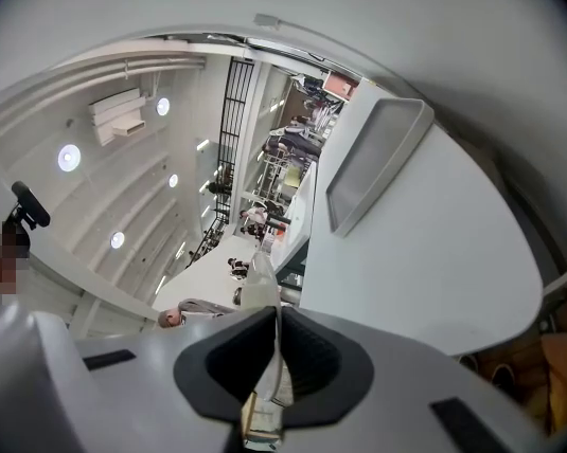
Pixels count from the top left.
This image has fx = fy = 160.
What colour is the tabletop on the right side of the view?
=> The tabletop is white.
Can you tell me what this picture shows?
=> It is a tilted, wide-angle view from a gripper camera in a large, bright indoor space, with a shallow tray on a white table, people in the background and a high ceiling with lights.
Can you tell if pixel (323, 209) is closer to the camera than the tray seen at (370, 159)? Yes or no?
=> No
Distance from camera: which is greater, pixel (258, 101) or pixel (323, 336)?
=> Pixel (258, 101)
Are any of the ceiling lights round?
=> Yes, several of the ceiling lights are round.
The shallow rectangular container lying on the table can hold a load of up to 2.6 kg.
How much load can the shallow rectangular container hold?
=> It can hold up to 2.6 kg.
Straight-line distance, the tray seen at (370, 159) to pixel (334, 164)?
=> 37.0 centimeters
